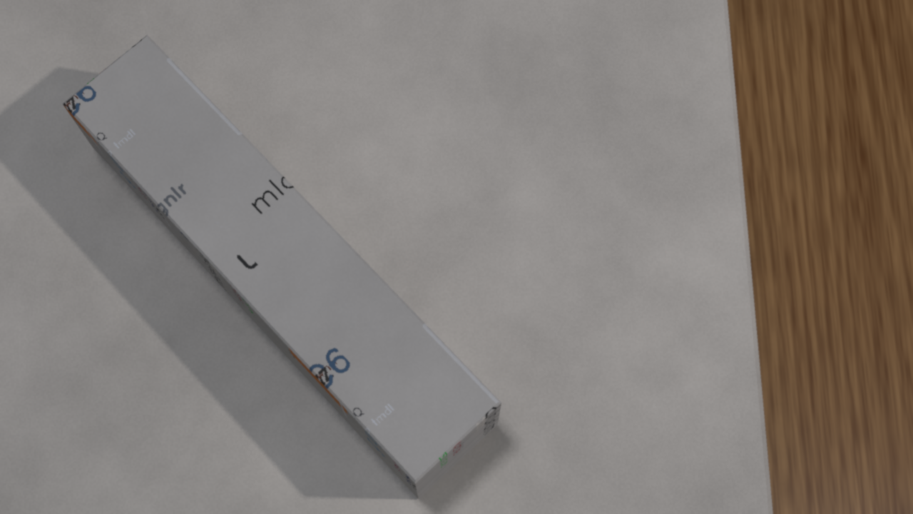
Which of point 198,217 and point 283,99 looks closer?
point 198,217

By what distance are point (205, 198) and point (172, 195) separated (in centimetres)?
1.2

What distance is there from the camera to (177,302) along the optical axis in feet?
1.702

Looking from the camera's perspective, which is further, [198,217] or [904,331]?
[904,331]

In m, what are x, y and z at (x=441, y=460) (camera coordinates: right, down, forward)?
(-0.005, 0.067, 0.459)

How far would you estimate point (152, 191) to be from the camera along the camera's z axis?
48.3cm

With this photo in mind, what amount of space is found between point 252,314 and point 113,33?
0.454 ft

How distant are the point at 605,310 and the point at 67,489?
20.8 cm

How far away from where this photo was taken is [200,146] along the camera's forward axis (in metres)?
0.488

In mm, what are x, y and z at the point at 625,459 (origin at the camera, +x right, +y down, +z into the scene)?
(62, 74, 502)

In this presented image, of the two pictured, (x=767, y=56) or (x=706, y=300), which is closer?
(x=706, y=300)

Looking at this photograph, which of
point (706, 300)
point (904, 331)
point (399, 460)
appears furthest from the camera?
point (904, 331)

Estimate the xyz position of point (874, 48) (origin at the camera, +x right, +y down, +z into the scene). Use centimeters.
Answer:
(46.2, -23.0, 152.9)

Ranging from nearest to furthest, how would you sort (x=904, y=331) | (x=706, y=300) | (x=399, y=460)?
(x=399, y=460) → (x=706, y=300) → (x=904, y=331)

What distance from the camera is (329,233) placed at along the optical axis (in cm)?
47.9

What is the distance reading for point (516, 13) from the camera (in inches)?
21.77

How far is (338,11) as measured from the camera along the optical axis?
1.815ft

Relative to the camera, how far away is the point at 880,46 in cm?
153.0

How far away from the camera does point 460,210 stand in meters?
0.529

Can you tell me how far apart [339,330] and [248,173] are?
0.217 feet

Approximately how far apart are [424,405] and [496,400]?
0.024m

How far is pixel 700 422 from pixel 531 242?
0.092 metres

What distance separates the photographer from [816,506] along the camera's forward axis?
138.6 centimetres
